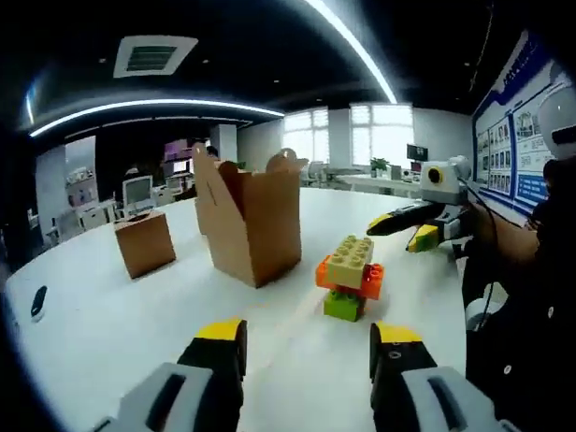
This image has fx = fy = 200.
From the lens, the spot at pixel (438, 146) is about 321cm away.
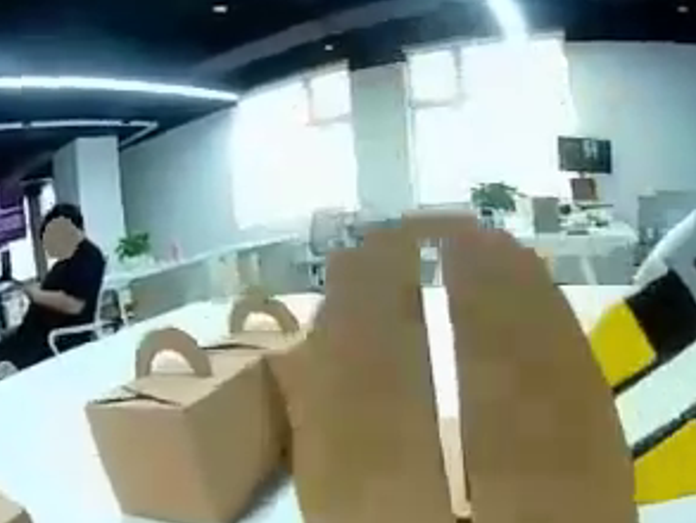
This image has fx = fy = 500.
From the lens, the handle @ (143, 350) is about 33cm away.
